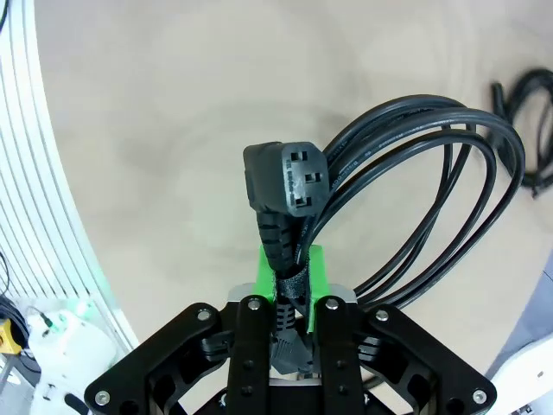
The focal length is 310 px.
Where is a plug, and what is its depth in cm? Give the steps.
Position in the image: (287, 173)
Endpoints: (286, 143), (286, 214)
Size in pixels = 214 - 143 = 71 px
Actual size ≈ 2.2 cm
Distance from the camera = focal length · actual size / size in pixels = 310 · 2.2 / 71 = 9.6 cm
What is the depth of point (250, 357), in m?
0.085
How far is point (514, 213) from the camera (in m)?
0.295
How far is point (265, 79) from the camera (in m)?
0.216
